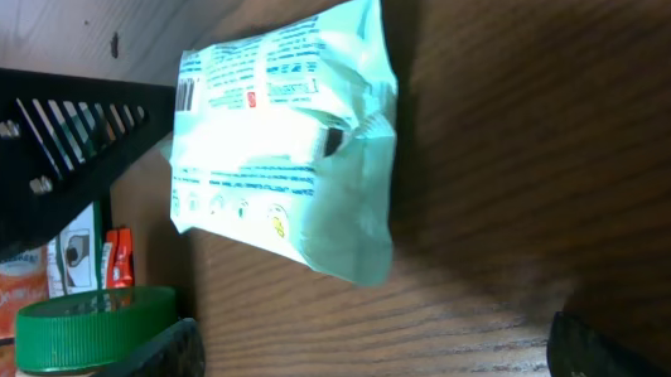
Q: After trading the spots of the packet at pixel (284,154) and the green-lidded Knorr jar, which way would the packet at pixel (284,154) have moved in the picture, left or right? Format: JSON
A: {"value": "left"}
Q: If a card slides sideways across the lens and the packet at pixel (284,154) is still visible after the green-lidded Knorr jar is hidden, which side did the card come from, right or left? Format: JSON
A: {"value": "left"}
